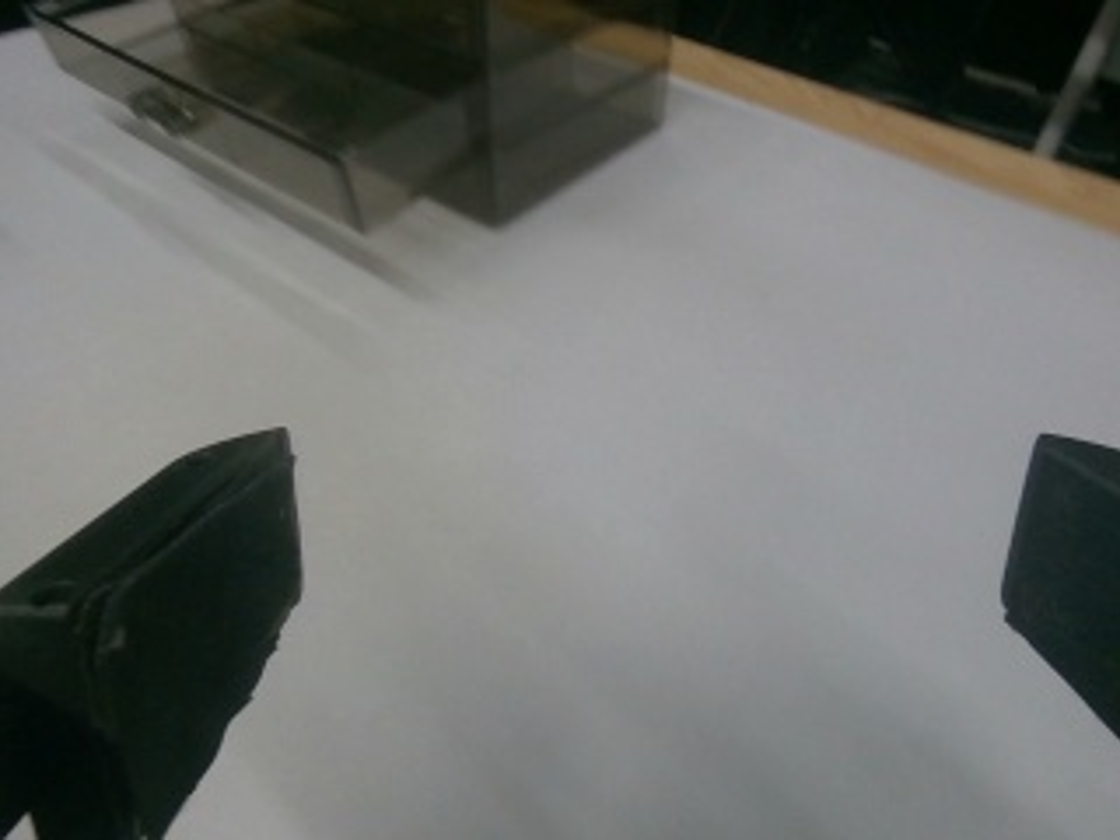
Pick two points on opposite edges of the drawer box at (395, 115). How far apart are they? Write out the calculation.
Actual span ≈ 24.6 cm
Endpoints: (134, 115), (663, 115)
Span in pixels = 663 - 134 = 529 px
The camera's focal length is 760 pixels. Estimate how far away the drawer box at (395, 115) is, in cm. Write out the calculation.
Distance from the camera = focal length × actual span / span in pixels = 760 × 24.6 / 529 = 35.3 cm
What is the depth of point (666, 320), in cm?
29.9
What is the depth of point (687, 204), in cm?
35.6
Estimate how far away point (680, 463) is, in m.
0.249
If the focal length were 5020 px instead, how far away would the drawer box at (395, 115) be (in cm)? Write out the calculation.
Distance from the camera = focal length × actual span / span in pixels = 5020 × 24.6 / 529 = 233.4 cm
